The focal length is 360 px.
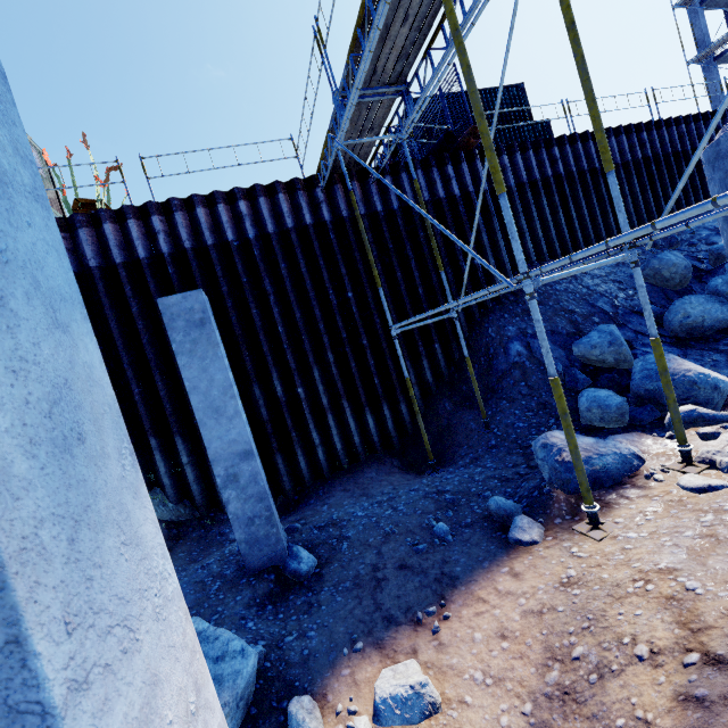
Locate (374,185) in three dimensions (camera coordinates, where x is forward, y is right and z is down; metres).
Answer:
(9.98, 0.30, -4.88)

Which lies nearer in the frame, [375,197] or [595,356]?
[595,356]

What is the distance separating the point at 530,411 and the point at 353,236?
20.3ft

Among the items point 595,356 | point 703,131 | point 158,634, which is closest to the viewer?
point 158,634

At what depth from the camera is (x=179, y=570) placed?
21.5ft

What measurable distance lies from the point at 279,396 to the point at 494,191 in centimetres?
881

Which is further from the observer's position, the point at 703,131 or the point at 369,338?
the point at 703,131

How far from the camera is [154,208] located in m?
8.46

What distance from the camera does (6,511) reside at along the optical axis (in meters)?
0.56

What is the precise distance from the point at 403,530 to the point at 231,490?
106 inches

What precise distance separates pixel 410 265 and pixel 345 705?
30.1 feet

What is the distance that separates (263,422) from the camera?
29.4 ft

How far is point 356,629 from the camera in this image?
399 centimetres

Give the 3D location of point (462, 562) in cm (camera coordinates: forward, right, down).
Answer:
(447, 121, 244)

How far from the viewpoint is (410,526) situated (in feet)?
18.9

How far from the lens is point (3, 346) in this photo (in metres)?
0.67

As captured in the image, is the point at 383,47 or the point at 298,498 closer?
the point at 383,47

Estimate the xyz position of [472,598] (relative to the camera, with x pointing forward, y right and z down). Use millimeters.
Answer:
(3850, 1149, 2484)

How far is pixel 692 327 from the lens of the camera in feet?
27.5

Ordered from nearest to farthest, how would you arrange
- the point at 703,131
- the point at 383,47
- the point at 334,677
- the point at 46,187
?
the point at 334,677 < the point at 383,47 < the point at 46,187 < the point at 703,131

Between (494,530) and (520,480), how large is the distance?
1.30 metres

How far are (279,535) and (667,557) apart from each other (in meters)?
4.57

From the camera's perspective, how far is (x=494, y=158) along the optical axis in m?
3.66
